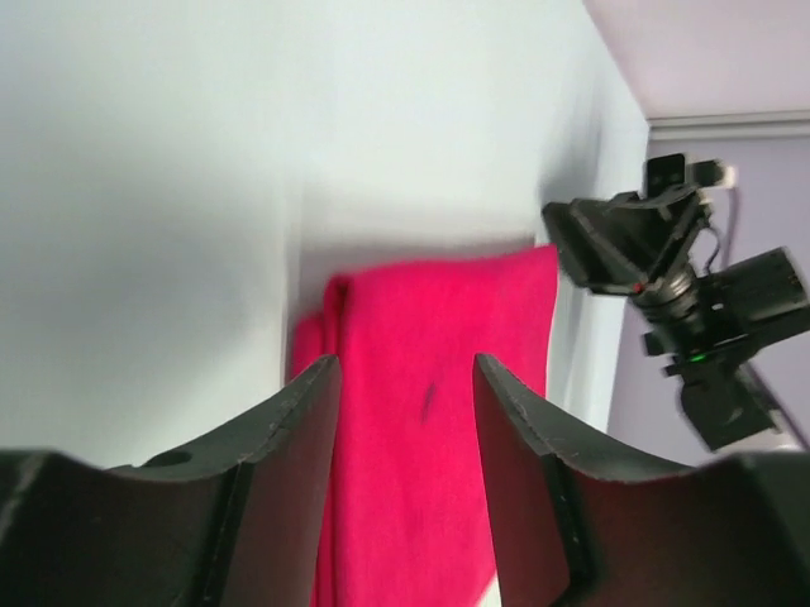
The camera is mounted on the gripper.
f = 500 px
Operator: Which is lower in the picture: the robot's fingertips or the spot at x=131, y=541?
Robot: The spot at x=131, y=541.
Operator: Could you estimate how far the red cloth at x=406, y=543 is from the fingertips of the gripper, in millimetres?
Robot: Approximately 120 mm.
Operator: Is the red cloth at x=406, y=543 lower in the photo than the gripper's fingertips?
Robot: Yes.
